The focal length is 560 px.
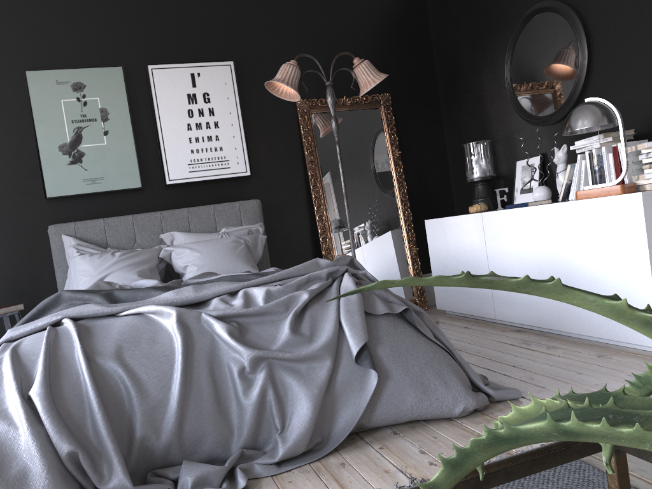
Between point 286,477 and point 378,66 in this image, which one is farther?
point 378,66

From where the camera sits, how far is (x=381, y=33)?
18.7ft

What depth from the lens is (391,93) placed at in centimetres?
573

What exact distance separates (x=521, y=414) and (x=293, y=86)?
4553mm

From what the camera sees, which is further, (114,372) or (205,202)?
(205,202)

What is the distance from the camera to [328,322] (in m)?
2.57

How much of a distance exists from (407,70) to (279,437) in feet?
14.6

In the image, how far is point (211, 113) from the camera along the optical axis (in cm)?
512

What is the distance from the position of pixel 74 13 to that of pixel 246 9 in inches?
58.7

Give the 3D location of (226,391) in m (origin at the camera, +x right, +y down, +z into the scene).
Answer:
(-0.43, 0.58, 2.41)

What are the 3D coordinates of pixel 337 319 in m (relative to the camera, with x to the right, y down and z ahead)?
(0.05, 0.29, 2.58)

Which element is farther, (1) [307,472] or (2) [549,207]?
(2) [549,207]

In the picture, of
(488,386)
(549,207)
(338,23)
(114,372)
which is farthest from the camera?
(338,23)

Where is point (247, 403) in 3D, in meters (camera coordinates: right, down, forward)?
(-0.33, 0.62, 2.35)

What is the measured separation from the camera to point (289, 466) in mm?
2280

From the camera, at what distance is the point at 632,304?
3.13m

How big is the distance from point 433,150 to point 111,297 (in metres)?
3.94

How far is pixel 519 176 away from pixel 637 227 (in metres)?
1.85

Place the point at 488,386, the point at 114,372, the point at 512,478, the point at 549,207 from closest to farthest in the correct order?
the point at 512,478
the point at 114,372
the point at 488,386
the point at 549,207

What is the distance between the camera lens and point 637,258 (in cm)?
305

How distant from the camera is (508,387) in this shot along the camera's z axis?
2.82 m

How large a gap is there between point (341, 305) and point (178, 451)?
0.94 meters

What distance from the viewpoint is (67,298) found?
2910 millimetres
